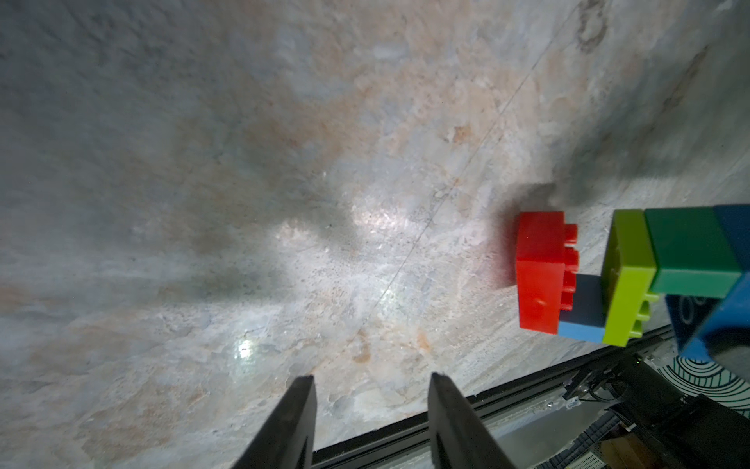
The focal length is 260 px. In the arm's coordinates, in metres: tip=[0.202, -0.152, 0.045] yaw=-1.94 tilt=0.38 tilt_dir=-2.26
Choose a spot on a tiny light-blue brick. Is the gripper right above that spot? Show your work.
Tiny light-blue brick: pixel (582, 323)
Going straight down, the gripper lands at: (340, 305)
Error right in the picture ≈ 0.123 m
Error up in the picture ≈ -0.020 m
Picture right, in the arm's axes = (cos(yaw), sin(yaw)) = (cos(-1.94), sin(-1.94)) = (-0.361, -0.933)
Picture up, in the arm's axes = (-sin(yaw), cos(yaw)) = (0.933, -0.361)
Move = error right × picture right + error up × picture up = 0.123 × (-0.361, -0.933) + (-0.020) × (0.933, -0.361) = (-0.063, -0.108) m
New position = tip + move = (0.202, -0.152) + (-0.063, -0.108) = (0.139, -0.260) m
Length of the move = √((-0.063)² + (-0.108)²) = 0.125 m
Lined up (within 0.02 m)? 0.125 ≥ 0.02, so no
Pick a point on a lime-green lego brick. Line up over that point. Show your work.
Lime-green lego brick: pixel (629, 269)
Going straight down, the gripper lands at: (340, 305)
Error right in the picture ≈ 0.120 m
Error up in the picture ≈ 0.021 m
Picture right, in the arm's axes = (cos(yaw), sin(yaw)) = (cos(-1.94), sin(-1.94)) = (-0.361, -0.933)
Picture up, in the arm's axes = (-sin(yaw), cos(yaw)) = (0.933, -0.361)
Move = error right × picture right + error up × picture up = 0.120 × (-0.361, -0.933) + 0.021 × (0.933, -0.361) = (-0.024, -0.120) m
New position = tip + move = (0.202, -0.152) + (-0.024, -0.120) = (0.178, -0.272) m
Length of the move = √((-0.024)² + (-0.120)²) = 0.122 m
Lined up to begin with (within 0.02 m)? 0.122 ≥ 0.02, so no
